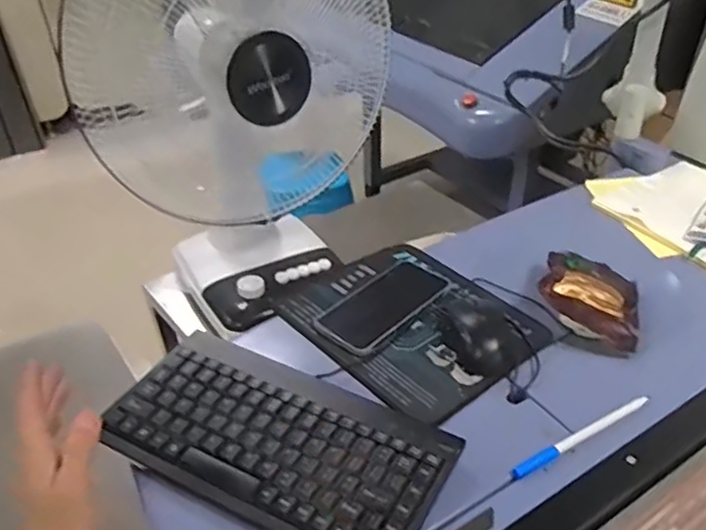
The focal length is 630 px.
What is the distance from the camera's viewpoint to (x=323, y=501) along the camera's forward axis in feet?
1.59

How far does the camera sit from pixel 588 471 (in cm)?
52.4

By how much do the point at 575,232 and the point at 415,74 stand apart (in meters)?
0.96

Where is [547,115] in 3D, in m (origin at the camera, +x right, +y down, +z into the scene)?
(0.484, -0.370, 1.565)

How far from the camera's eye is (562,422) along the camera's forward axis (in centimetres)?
56.7

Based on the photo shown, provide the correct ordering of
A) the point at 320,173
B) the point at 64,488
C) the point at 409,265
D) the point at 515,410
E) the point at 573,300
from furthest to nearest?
the point at 320,173 > the point at 409,265 > the point at 573,300 > the point at 515,410 > the point at 64,488

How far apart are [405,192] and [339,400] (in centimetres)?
98.5

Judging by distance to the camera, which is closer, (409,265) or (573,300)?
(573,300)

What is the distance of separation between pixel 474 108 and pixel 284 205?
71.9cm

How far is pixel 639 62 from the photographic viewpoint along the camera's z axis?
0.97 metres

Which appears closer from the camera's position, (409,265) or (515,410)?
(515,410)

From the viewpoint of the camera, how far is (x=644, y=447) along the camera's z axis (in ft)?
1.78

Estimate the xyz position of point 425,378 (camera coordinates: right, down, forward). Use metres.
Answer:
(0.074, 0.114, 0.621)

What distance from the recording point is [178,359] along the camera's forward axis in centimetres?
61.1

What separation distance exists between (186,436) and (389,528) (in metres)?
0.19

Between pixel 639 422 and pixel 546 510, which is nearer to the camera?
pixel 546 510

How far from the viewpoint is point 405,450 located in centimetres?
51.8

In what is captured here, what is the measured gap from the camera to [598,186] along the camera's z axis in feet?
3.02

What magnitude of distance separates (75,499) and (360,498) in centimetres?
20.5

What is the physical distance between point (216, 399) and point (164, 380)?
5.6 centimetres

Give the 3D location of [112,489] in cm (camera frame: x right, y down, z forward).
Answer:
(-27.2, 25.7, 73.1)

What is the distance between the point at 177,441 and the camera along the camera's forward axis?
53.5 cm

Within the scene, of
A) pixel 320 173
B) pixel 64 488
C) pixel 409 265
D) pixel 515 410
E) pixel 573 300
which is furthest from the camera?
pixel 320 173
